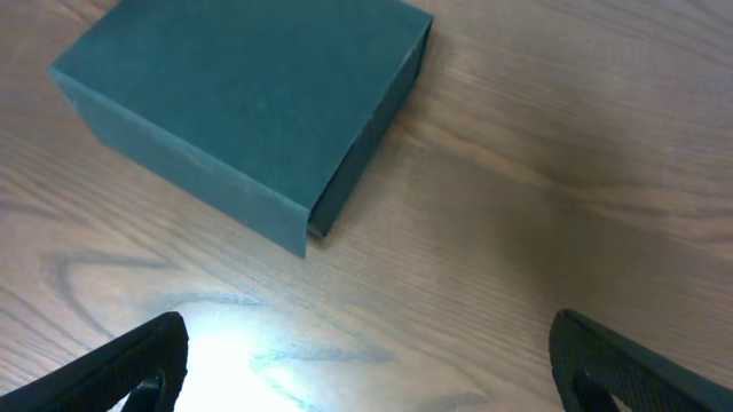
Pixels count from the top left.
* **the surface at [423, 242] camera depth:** 32.0 cm
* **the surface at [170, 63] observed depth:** 25.9 cm
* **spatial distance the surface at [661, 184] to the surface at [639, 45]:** 14.5 cm
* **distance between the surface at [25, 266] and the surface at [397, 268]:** 31.8 cm
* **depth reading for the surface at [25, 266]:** 31.5 cm
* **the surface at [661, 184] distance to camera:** 33.1 cm
